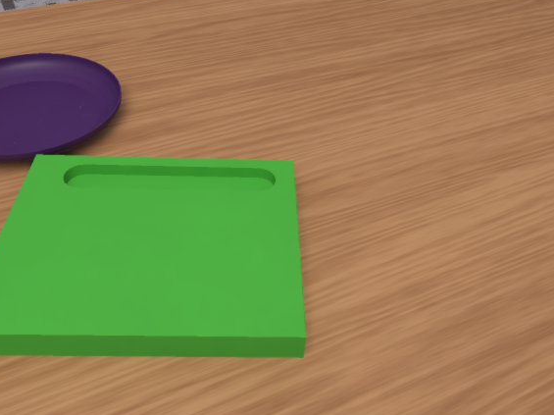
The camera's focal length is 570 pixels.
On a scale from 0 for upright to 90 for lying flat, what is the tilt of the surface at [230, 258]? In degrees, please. About 90 degrees.
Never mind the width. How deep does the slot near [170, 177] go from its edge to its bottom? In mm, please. About 8 millimetres.
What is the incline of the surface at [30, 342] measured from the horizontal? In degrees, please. About 90 degrees.
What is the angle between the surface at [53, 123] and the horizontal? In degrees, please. About 0 degrees.
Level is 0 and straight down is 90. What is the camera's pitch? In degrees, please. About 43 degrees.
